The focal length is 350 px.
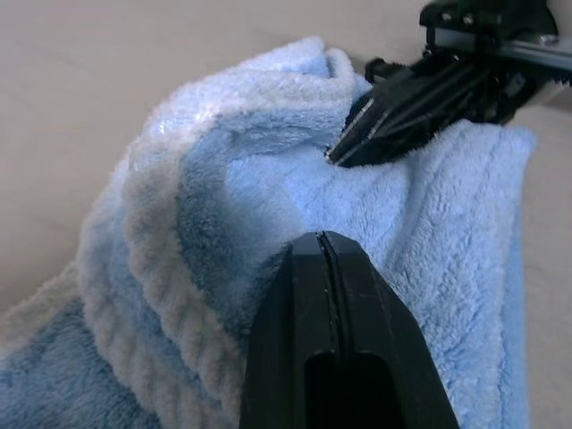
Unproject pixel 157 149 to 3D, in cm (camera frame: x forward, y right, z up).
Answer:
(8.5, -3.1, 1.6)

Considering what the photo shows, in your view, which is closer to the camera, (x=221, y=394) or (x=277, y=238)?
(x=221, y=394)

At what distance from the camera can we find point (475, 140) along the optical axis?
0.432 feet

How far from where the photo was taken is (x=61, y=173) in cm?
12.6

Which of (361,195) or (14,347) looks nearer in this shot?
(14,347)

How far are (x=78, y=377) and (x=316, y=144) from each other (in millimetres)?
95

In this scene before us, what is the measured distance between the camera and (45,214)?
112 mm

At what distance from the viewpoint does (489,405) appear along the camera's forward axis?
0.075m

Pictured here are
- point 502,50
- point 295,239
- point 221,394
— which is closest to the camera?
point 221,394

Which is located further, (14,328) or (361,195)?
(361,195)

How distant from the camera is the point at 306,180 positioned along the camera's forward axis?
113 millimetres

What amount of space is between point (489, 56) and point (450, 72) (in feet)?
0.059

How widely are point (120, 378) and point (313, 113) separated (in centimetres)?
8.9

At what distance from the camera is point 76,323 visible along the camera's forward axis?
0.076m

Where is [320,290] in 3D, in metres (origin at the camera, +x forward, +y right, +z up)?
(0.068, 0.007, -0.014)

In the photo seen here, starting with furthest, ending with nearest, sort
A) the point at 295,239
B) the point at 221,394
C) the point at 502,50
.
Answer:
1. the point at 502,50
2. the point at 295,239
3. the point at 221,394

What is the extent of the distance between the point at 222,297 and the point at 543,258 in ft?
0.353

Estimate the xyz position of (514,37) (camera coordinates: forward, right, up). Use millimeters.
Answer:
(130, 85, 66)

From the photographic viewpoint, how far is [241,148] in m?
0.102

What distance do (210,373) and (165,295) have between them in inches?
0.70

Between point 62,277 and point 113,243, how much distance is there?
0.71 inches

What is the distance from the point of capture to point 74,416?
0.227 ft

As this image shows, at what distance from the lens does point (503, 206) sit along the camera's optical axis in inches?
4.38
